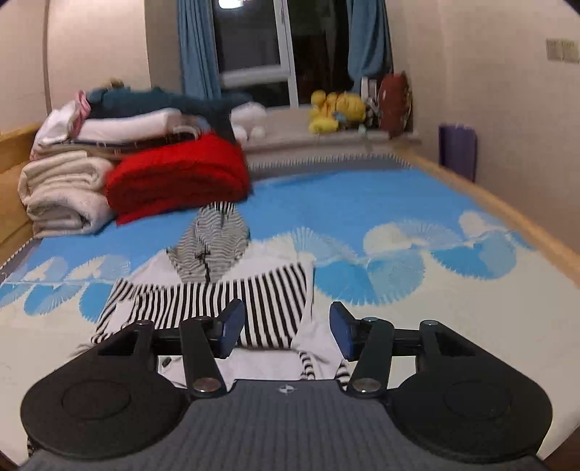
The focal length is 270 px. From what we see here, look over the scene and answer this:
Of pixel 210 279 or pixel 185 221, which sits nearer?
pixel 210 279

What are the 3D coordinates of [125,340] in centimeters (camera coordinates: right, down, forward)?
(-5.5, 3.2, 7.6)

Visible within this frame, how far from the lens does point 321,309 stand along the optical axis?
491 mm

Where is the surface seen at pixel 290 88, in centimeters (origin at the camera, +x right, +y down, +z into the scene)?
(1.7, -132.6, 204.0)

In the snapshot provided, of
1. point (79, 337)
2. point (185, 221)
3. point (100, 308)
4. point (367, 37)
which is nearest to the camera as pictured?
point (79, 337)

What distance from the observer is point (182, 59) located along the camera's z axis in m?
1.595

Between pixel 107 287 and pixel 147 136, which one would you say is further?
pixel 147 136

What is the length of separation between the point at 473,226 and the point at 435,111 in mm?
968

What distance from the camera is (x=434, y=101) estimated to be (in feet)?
4.087

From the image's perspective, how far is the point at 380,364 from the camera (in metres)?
0.065

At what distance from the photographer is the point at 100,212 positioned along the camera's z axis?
0.936 metres

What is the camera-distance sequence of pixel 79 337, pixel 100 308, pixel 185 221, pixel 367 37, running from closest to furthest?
1. pixel 79 337
2. pixel 100 308
3. pixel 185 221
4. pixel 367 37

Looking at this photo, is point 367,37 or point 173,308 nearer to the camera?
point 173,308

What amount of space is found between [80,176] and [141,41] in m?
0.872

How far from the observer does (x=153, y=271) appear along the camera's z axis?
64.6 centimetres

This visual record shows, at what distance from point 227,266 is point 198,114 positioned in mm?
770

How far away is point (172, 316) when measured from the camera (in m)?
0.494

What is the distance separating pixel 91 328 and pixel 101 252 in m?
0.411

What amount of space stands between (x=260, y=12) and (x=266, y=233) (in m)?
2.114

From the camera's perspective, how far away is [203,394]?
0.175 ft

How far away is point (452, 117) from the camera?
4.072 ft

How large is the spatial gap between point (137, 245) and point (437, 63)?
1.753 metres

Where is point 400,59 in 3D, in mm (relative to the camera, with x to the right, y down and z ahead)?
(691, -1137, 1279)
